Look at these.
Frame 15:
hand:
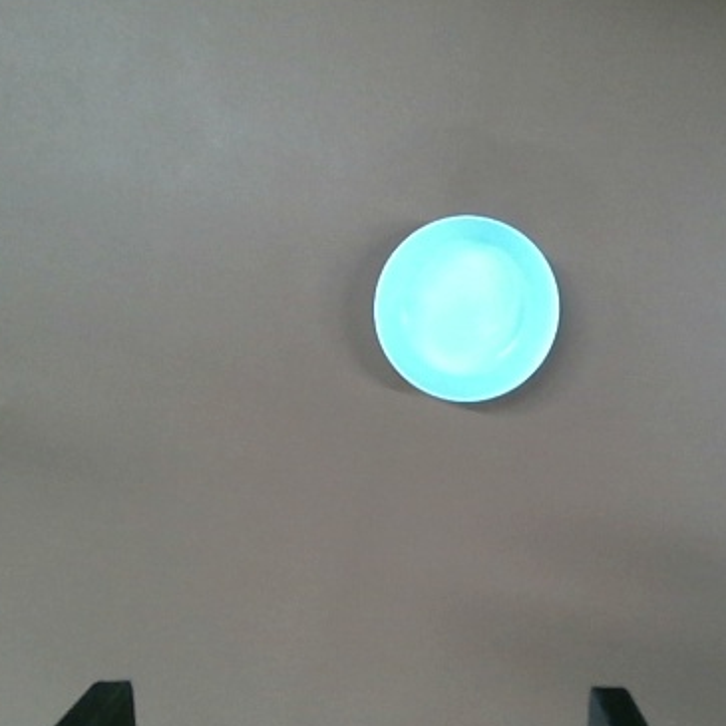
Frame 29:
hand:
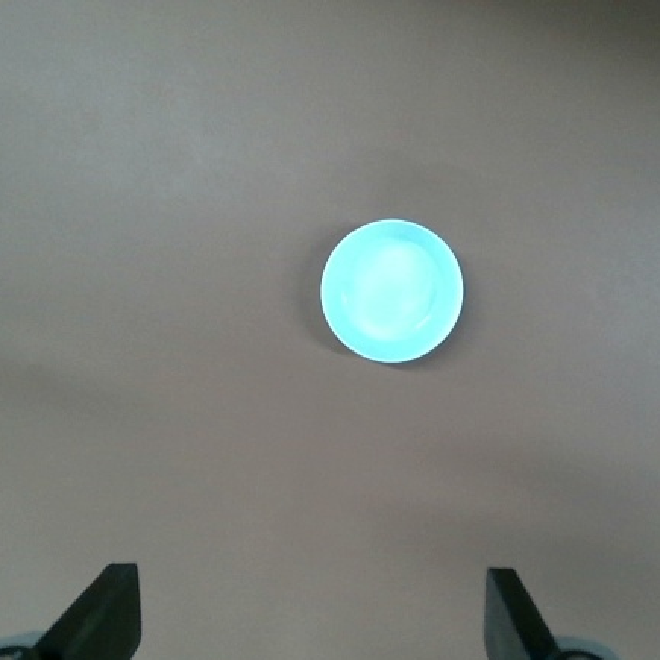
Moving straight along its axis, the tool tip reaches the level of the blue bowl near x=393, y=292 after 38.1 cm.
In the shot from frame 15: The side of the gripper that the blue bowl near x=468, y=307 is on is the right.
